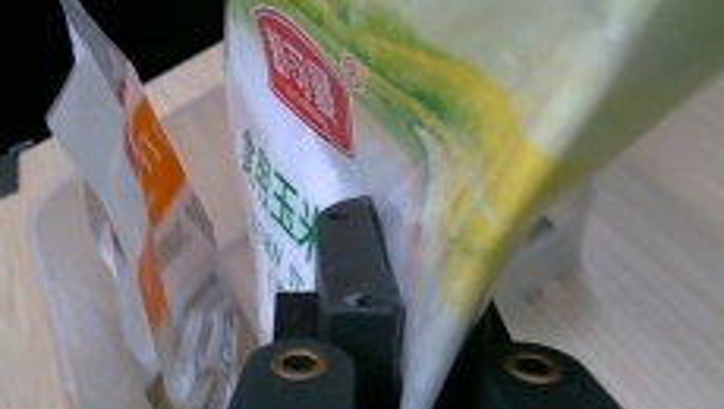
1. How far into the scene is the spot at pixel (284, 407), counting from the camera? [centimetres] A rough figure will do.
roughly 6 cm
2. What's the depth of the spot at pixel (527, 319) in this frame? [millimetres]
roughly 327 mm
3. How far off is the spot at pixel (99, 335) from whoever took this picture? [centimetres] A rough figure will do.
roughly 30 cm
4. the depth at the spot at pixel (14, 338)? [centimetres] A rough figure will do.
roughly 38 cm
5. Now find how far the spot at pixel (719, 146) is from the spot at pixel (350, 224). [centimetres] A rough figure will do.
roughly 33 cm
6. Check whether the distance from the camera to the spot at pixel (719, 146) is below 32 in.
yes
